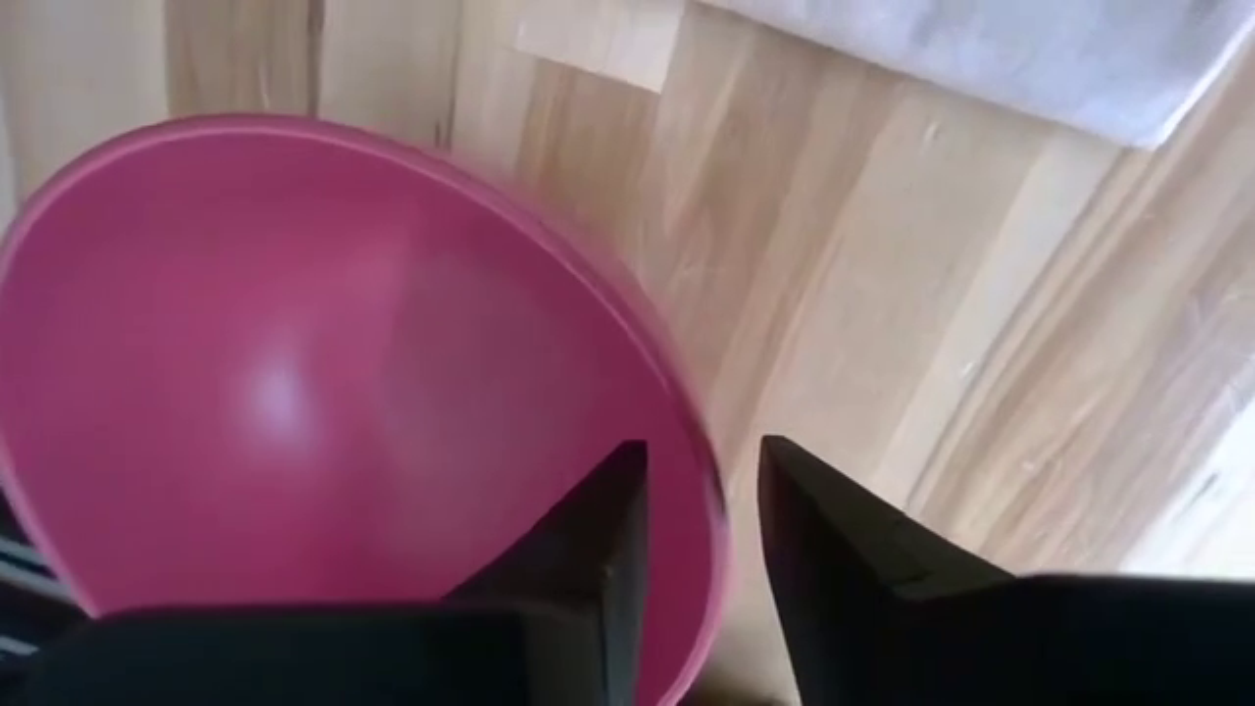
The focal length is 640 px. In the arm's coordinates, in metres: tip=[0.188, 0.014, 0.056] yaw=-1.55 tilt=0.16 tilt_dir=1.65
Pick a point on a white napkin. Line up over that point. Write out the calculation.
White napkin: pixel (1104, 65)
Spot straight below the gripper: (702, 465)
Gap right in the image ≈ 0.072 m
Gap up in the image ≈ 0.066 m
Image right, in the arm's axes = (cos(yaw), sin(yaw)) = (cos(-1.55), sin(-1.55)) = (0.021, -1.000)
Image up, in the arm's axes = (-sin(yaw), cos(yaw)) = (1.000, 0.021)
Move = gap right * image right + gap up * image up = 0.072 * (0.021, -1.000) + 0.066 * (1.000, 0.021) = (0.068, -0.071) m
New position = tip + move = (0.188, 0.014) + (0.068, -0.071) = (0.256, -0.057) m
Length of the move = sqrt(0.068^2 + (-0.071)^2) = 0.098 m
Already lined up (within 0.02 m)? 0.098 >= 0.02, so no
